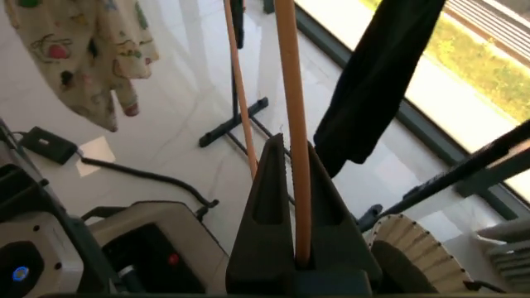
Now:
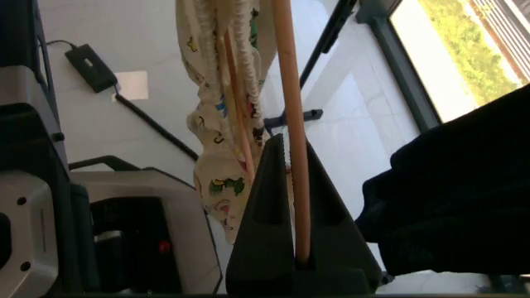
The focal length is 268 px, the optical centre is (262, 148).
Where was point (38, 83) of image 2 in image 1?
[11, 149]
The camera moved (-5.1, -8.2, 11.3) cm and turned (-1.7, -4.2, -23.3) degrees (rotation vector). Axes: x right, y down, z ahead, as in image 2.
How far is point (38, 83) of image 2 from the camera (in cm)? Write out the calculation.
Same point in image 1: (11, 149)
Lens distortion: small
With the camera's turn undone = (11, 149) rotated by (1.7, 4.2, 23.3) degrees = (64, 51)
Shift in y = 51 - 83 = -32 px
Pixels from centre = 51 - 148 = -97 px
Depth = (focal length * move down - pixels from centre * move ahead) / shift = (268 * (-8.2) - (-97) * 11.3) / (-32) = (-2197.6 - (-1096.1)) / (-32) = -1101.5 / (-32) = 34.4 cm
